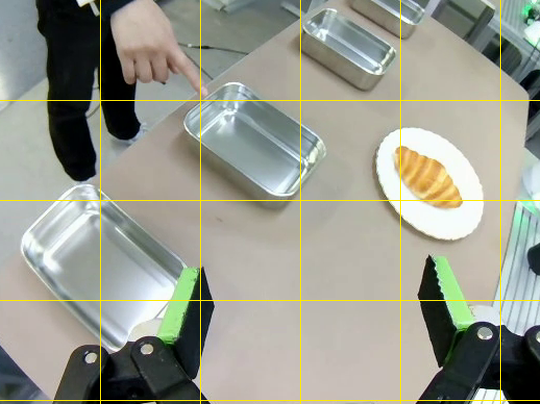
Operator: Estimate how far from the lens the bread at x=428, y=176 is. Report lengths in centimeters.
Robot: 59.5 cm.
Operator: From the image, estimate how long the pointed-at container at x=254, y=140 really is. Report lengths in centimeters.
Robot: 18.8 cm.
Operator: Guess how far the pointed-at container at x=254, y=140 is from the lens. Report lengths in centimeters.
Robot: 57.7 cm.
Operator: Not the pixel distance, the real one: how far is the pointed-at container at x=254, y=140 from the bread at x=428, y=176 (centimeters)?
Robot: 28.7 cm.
